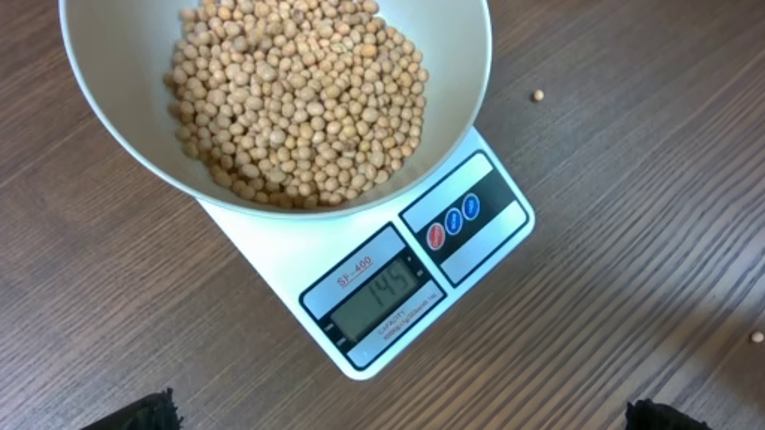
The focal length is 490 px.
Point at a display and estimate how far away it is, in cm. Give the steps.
Position in the image: (362, 311)
Edge pixels: (341, 329), (409, 270)
Size in pixels = sqrt((409 - 341)^2 + (329 - 270)^2) = 90 px
Real size: about 5.0 cm
Distance from the camera = focal length * real size / size in pixels = 490 * 5.0 / 90 = 27.2 cm
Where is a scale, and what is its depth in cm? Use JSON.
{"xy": [369, 272], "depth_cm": 27.2}
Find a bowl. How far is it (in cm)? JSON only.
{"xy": [117, 14], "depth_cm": 19.9}
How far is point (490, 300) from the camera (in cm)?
30.7
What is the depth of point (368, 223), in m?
0.272
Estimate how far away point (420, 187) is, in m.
0.283
